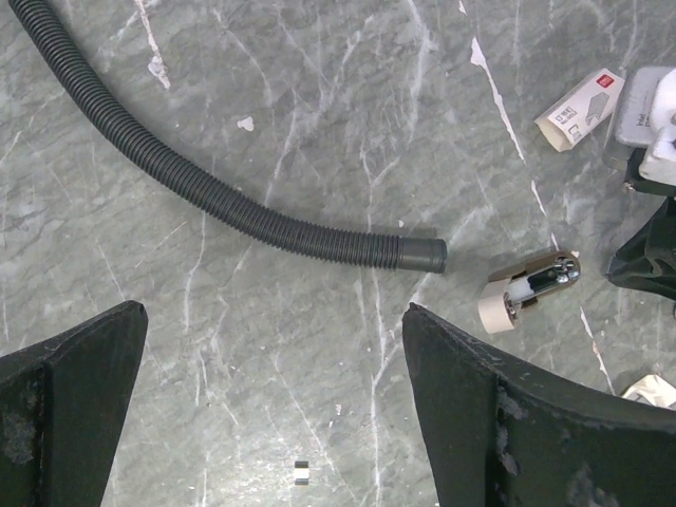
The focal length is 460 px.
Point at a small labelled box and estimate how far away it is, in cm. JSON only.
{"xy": [569, 120], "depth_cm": 31.2}
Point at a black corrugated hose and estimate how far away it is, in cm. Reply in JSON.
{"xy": [374, 250], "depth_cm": 31.5}
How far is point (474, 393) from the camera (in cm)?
9.0
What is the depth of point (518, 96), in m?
0.33
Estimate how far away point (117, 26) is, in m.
0.34
